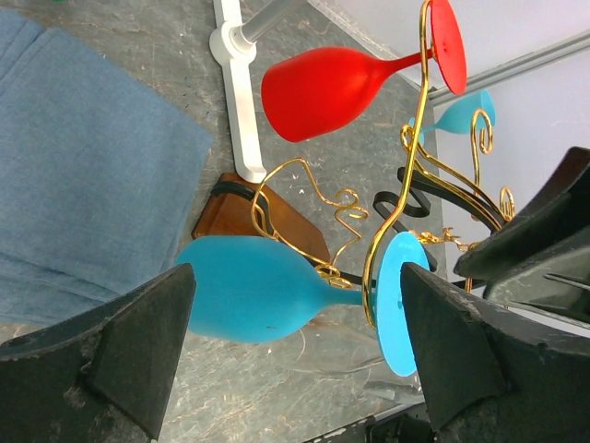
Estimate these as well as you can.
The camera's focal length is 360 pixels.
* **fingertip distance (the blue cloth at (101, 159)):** 10.7 in
